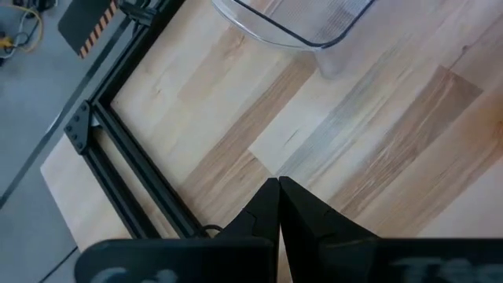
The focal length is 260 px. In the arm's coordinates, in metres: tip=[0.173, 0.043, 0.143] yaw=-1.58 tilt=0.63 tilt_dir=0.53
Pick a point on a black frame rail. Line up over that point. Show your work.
Black frame rail: pixel (95, 115)
Going straight down, the gripper lands at: (320, 189)
Error right in the image ≈ -0.320 m
Error up in the image ≈ 0.109 m
Image right, in the arm's axes = (cos(yaw), sin(yaw)) = (cos(-1.58), sin(-1.58)) = (-0.009, -1.000)
Image up, in the arm's axes = (-sin(yaw), cos(yaw)) = (1.000, -0.009)
Move = error right × image right + error up × image up = -0.320 × (-0.009, -1.000) + 0.109 × (1.000, -0.009) = (0.112, 0.319) m
Target = tip + move = (0.173, 0.043) + (0.112, 0.319) = (0.285, 0.362) m
Distance to move = √(0.112² + 0.319²) = 0.338 m
Lined up already (within 0.02 m)? 0.338 ≥ 0.02, so no
